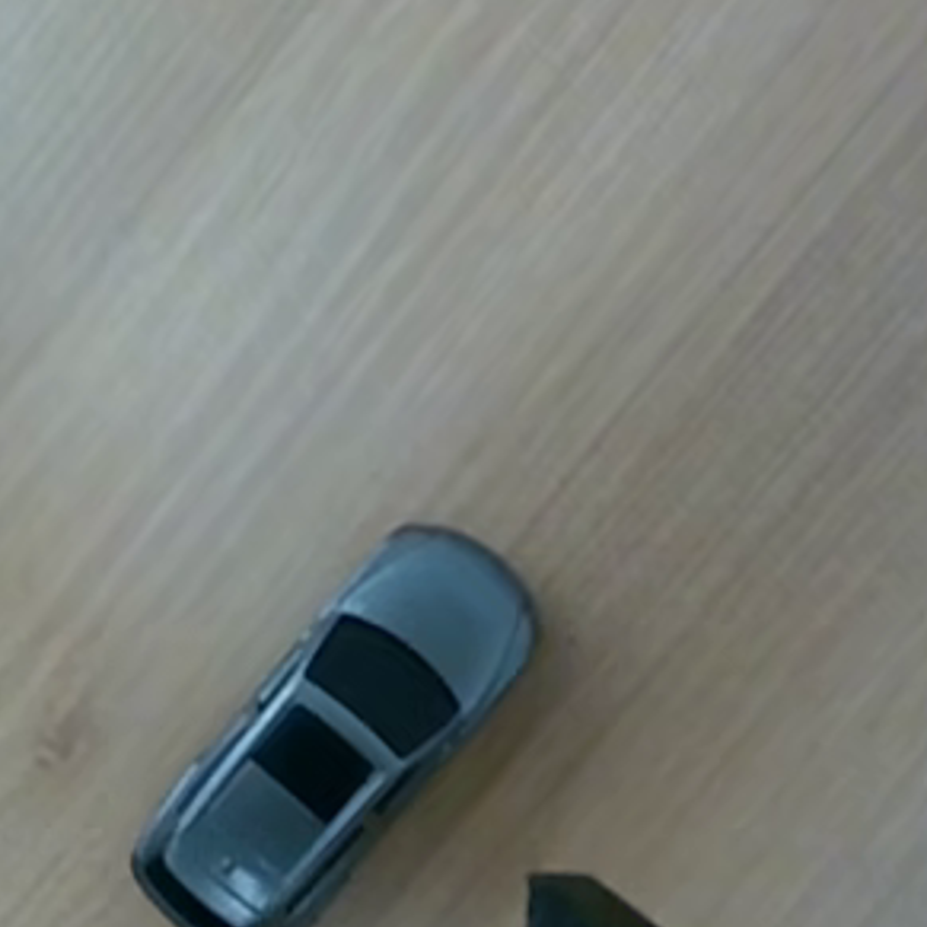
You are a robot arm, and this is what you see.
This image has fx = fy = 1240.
How long is the small grey car? I make the small grey car about 6.5 cm.
What's the camera depth reading for the counter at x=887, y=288? Estimated at 17.5 cm.
How wide should I open the fingers to get around the small grey car? About 2.3 cm.
What distance separates the counter from the small grey car at x=336, y=740? That's roughly 10.1 cm.
